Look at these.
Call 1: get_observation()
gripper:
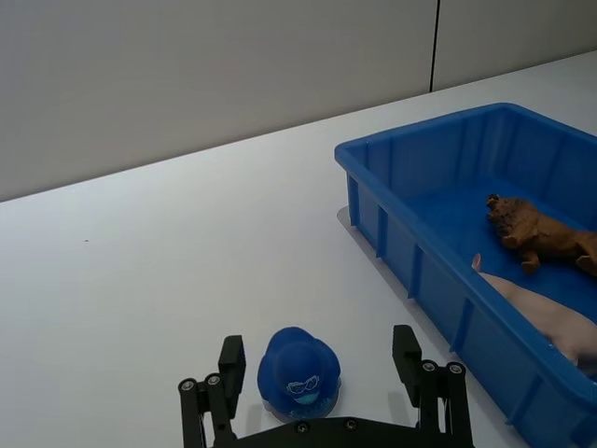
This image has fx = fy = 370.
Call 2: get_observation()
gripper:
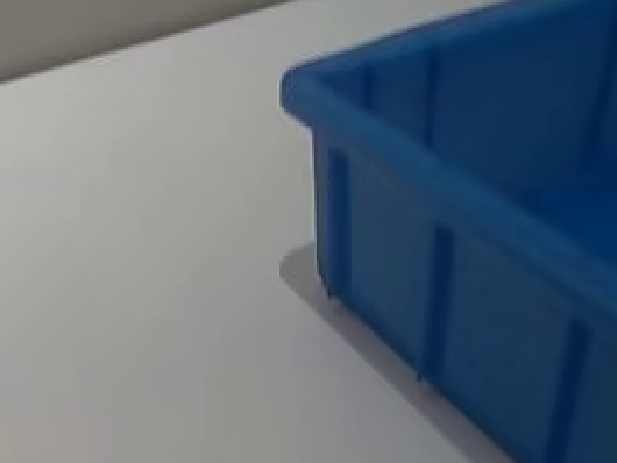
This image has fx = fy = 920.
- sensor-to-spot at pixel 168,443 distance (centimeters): 24.8
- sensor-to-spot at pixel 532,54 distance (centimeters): 30.9
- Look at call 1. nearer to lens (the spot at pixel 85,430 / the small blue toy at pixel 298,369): small blue toy at pixel 298,369
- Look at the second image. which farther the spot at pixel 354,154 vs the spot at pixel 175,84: spot at pixel 175,84
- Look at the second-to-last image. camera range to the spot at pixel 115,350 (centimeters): 24.9
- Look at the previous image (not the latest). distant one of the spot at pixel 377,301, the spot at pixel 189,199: spot at pixel 189,199
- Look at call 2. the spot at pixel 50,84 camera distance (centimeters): 43.2
